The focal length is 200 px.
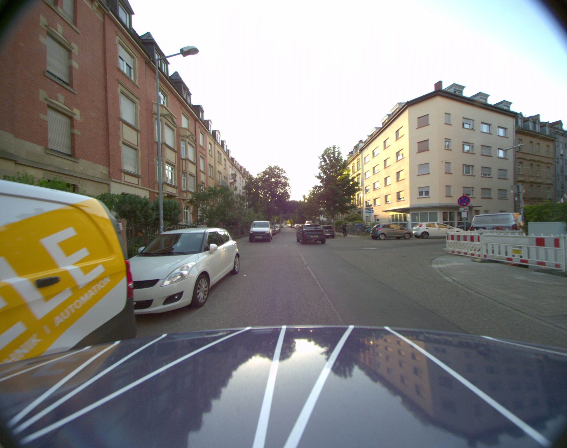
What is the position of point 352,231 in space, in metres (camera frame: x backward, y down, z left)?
(-26.58, 0.65, -9.07)

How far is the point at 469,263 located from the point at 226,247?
9382mm

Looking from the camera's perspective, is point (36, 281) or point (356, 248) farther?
point (356, 248)

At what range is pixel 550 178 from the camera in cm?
3179

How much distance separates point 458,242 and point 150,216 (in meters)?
13.0

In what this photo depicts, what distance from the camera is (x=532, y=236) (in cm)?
677

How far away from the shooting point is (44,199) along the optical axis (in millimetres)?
4172

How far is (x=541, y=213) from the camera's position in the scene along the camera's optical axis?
22.1ft

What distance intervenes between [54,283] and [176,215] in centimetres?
864

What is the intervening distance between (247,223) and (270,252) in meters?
18.0

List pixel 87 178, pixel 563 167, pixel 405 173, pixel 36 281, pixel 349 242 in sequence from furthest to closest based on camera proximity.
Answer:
pixel 563 167 → pixel 405 173 → pixel 349 242 → pixel 87 178 → pixel 36 281

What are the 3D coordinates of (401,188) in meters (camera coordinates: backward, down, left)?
(-26.85, -5.08, -15.79)

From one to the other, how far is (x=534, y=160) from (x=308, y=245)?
40630mm

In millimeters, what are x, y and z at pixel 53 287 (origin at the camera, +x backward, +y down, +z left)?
(-1385, 429, 1611)

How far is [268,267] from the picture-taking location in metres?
7.51

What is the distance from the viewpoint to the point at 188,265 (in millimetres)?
3785

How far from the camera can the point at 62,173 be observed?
32.9 feet

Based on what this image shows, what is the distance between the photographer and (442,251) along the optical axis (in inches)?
434

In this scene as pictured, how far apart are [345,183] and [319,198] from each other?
3343 mm

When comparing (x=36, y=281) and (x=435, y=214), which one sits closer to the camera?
(x=36, y=281)

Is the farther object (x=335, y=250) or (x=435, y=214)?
(x=435, y=214)

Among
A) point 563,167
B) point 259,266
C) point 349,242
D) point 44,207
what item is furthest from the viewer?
point 563,167

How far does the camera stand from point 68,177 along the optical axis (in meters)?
10.3
